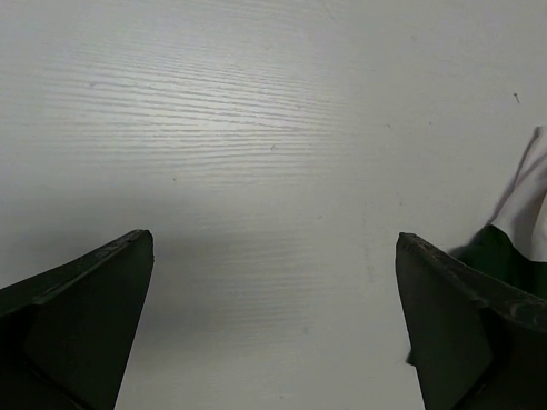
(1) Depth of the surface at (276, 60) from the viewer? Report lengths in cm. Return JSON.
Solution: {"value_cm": 29.5}
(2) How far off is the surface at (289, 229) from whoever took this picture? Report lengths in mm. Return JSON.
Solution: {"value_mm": 310}
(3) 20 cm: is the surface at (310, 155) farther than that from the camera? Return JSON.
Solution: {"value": true}
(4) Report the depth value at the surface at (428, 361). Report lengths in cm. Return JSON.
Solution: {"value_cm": 11.4}
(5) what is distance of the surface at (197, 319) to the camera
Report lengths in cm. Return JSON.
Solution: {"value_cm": 29.8}
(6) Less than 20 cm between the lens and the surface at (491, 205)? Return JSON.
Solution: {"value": false}
